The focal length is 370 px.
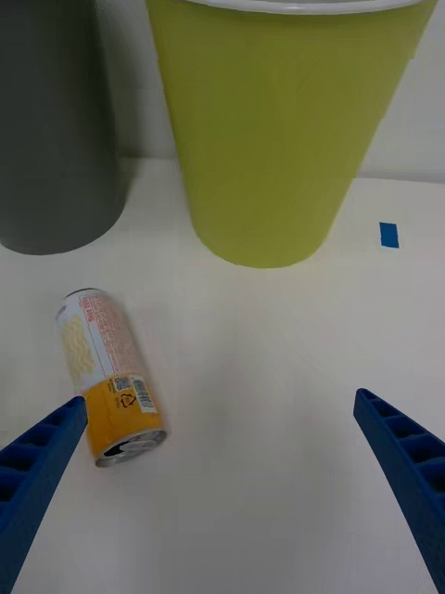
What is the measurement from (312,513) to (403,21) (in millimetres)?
311

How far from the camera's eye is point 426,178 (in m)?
0.468

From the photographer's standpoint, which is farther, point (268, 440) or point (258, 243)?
point (258, 243)

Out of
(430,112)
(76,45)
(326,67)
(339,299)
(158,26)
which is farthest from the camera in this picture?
(430,112)

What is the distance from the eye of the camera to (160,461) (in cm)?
27.1

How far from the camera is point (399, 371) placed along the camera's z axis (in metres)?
0.314

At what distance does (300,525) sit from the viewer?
248mm

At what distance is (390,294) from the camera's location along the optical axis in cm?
36.0

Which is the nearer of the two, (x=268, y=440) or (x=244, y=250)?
(x=268, y=440)

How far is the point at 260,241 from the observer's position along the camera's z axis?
346mm

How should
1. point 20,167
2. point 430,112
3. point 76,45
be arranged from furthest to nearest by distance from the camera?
point 430,112 → point 20,167 → point 76,45

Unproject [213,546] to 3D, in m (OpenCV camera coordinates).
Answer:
(-0.005, 0.166, 0.241)

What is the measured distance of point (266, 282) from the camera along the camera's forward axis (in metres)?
0.368

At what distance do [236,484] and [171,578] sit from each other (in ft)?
0.229

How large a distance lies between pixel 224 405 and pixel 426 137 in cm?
38.8

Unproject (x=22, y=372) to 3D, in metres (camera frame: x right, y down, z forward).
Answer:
(-0.170, 0.064, 0.310)

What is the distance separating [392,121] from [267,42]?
0.285 m

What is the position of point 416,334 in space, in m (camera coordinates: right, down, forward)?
(0.181, 0.034, 0.335)

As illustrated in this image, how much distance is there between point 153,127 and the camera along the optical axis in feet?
1.487

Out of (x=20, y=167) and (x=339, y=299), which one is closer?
(x=20, y=167)

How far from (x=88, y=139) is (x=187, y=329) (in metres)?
0.190

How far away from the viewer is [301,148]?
0.258 meters

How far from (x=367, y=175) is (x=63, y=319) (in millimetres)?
410
